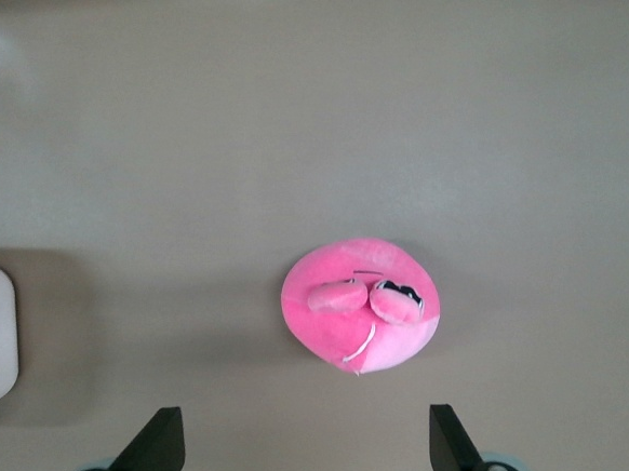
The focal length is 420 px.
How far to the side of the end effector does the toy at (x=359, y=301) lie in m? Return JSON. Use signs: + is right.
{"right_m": 0.037}
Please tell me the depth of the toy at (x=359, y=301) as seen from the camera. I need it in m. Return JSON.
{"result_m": 0.405}
